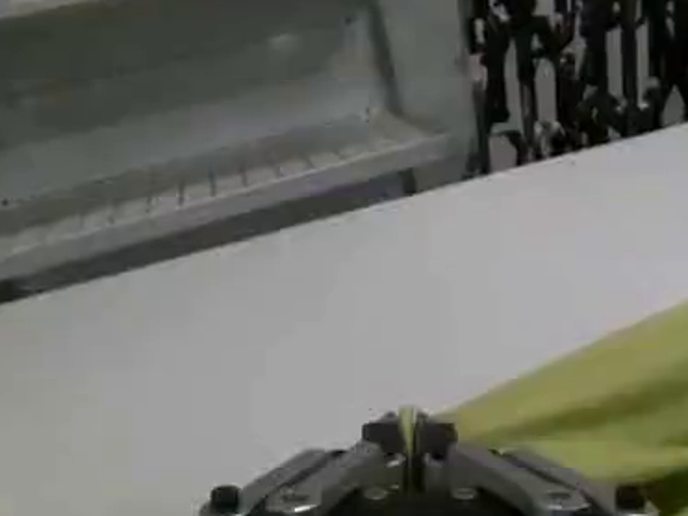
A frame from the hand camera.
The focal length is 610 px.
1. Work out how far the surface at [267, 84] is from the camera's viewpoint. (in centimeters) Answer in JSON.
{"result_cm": 134.9}
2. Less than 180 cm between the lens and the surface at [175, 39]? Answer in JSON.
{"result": true}
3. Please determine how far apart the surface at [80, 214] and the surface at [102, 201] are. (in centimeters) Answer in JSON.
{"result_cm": 7.1}
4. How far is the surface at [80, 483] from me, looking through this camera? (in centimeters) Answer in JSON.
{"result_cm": 31.8}
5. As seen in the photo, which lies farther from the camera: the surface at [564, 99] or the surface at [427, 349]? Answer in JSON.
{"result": "surface at [564, 99]"}
